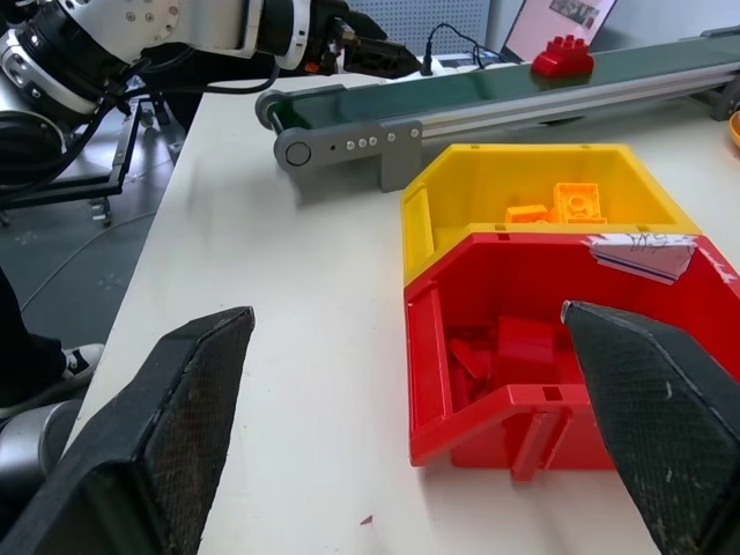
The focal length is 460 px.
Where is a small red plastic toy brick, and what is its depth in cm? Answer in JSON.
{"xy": [561, 57], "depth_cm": 50.6}
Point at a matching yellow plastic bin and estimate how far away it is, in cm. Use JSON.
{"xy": [445, 190], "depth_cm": 36.9}
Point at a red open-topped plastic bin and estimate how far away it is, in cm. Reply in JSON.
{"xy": [461, 393], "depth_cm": 25.6}
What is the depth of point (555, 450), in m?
0.204
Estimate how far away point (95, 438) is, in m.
0.059
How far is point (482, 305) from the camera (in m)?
0.285
